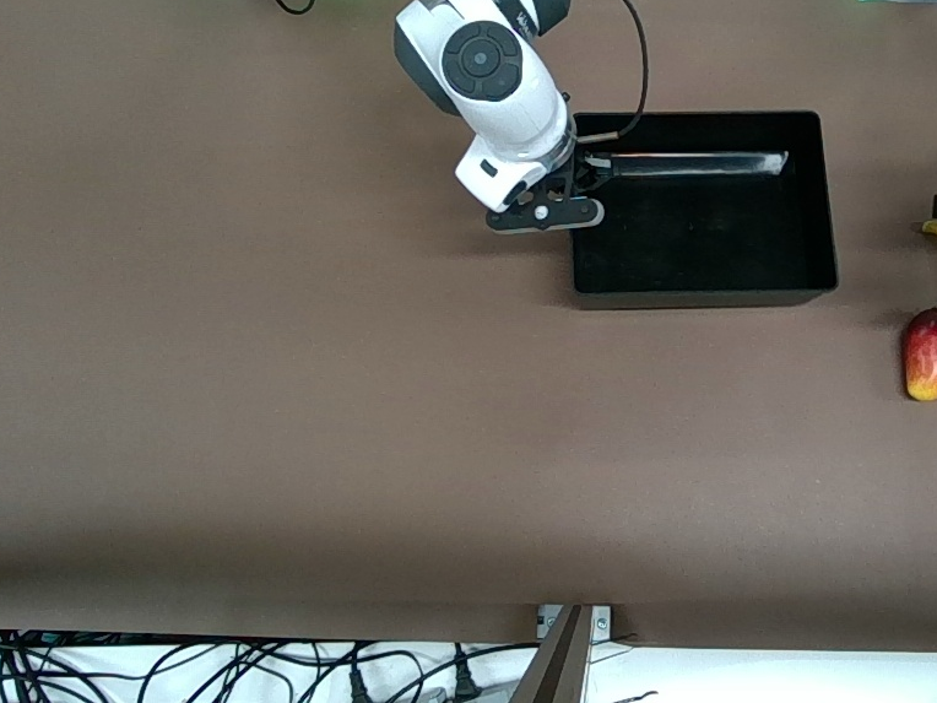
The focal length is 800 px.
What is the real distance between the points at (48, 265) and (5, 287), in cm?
6.3
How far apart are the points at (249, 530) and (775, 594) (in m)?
0.655
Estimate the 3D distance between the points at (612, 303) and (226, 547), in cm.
57.5
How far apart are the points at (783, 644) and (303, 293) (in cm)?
76.3
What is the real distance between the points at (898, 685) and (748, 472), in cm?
29.4
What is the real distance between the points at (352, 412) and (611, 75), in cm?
61.1
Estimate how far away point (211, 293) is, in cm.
109.6
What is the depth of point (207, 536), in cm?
99.5
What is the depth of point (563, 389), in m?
1.058
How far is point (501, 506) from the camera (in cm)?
100.9
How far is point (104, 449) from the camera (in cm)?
103.0
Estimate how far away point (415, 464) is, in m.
1.026
